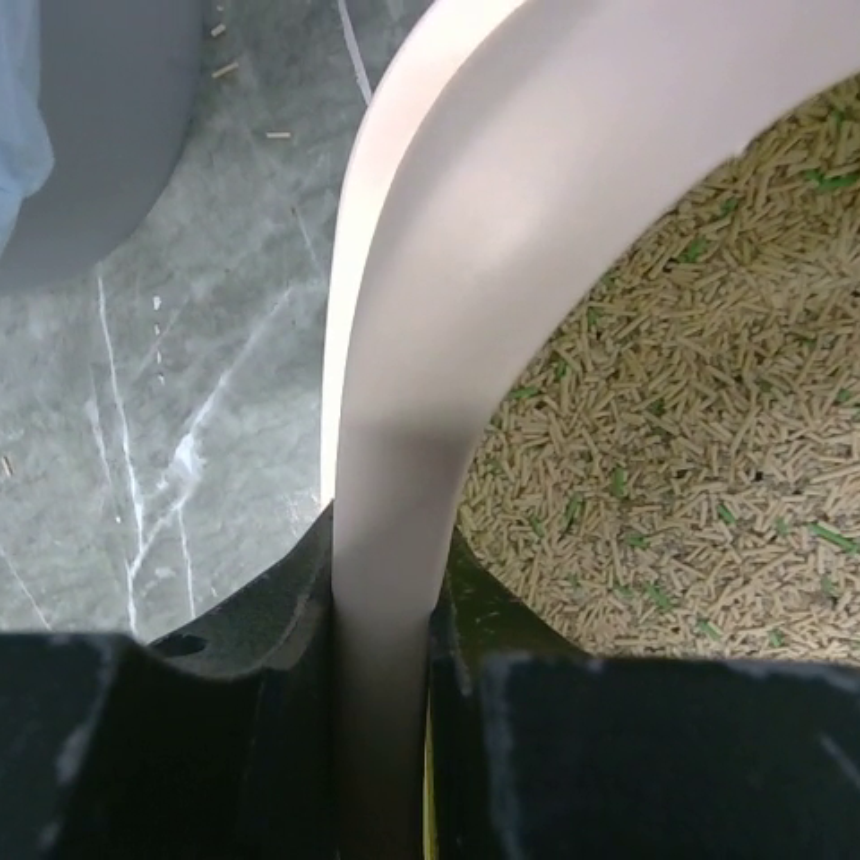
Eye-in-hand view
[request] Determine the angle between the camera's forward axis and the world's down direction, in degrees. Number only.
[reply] 21
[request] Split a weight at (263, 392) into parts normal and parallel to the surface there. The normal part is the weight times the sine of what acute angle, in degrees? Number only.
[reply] 90
